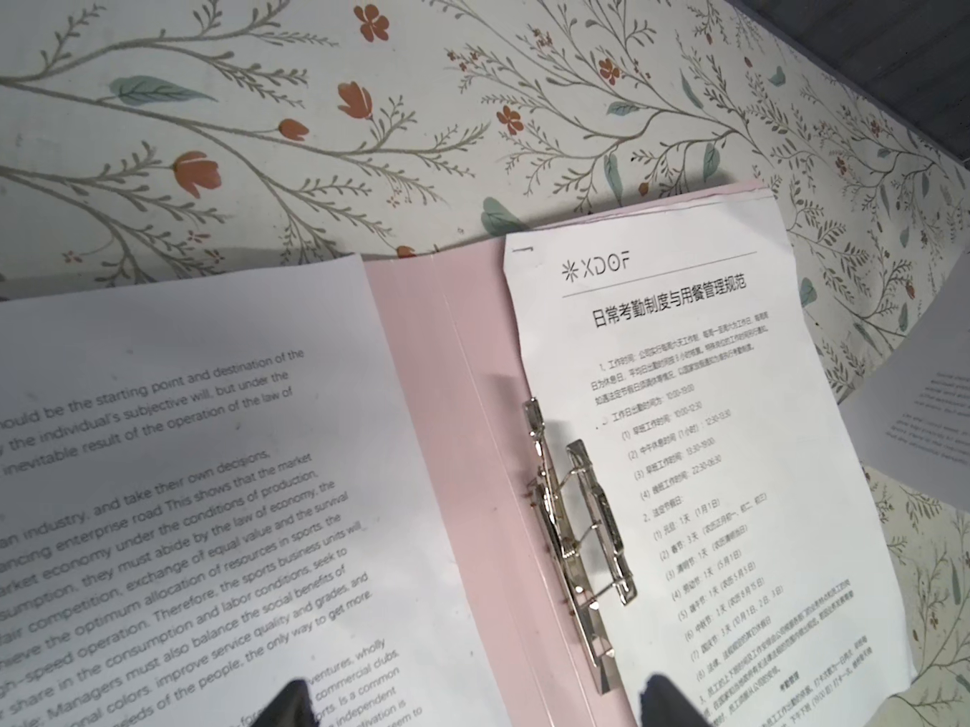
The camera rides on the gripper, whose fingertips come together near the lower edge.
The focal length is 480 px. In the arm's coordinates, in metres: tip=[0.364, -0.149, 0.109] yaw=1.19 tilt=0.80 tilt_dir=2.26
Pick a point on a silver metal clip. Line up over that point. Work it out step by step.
Silver metal clip: pixel (544, 487)
Going straight down, the gripper lands at: (360, 635)
Offset right in the picture ≈ 0.076 m
Offset up in the picture ≈ 0.051 m
Picture right, in the arm's axes = (cos(yaw), sin(yaw)) = (cos(1.19), sin(1.19)) = (0.372, 0.928)
Picture up, in the arm's axes = (-sin(yaw), cos(yaw)) = (-0.928, 0.372)
Move = offset right × picture right + offset up × picture up = 0.076 × (0.372, 0.928) + 0.051 × (-0.928, 0.372) = (-0.019, 0.090) m
Goal = tip + move = (0.364, -0.149) + (-0.019, 0.090) = (0.345, -0.059) m
Distance to move = √((-0.019)² + 0.090²) = 0.092 m
Lined up before moving (within 0.02 m)? 0.092 ≥ 0.02, so no
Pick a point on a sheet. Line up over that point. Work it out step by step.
Sheet: pixel (668, 350)
Going straight down, the gripper lands at: (360, 635)
Offset right in the picture ≈ 0.158 m
Offset up in the picture ≈ 0.124 m
Picture right, in the arm's axes = (cos(yaw), sin(yaw)) = (cos(1.19), sin(1.19)) = (0.372, 0.928)
Picture up, in the arm's axes = (-sin(yaw), cos(yaw)) = (-0.928, 0.372)
Move = offset right × picture right + offset up × picture up = 0.158 × (0.372, 0.928) + 0.124 × (-0.928, 0.372) = (-0.056, 0.193) m
Goal = tip + move = (0.364, -0.149) + (-0.056, 0.193) = (0.308, 0.044) m
Distance to move = √((-0.056)² + 0.193²) = 0.201 m
Lined up before moving (within 0.02 m)? 0.201 ≥ 0.02, so no
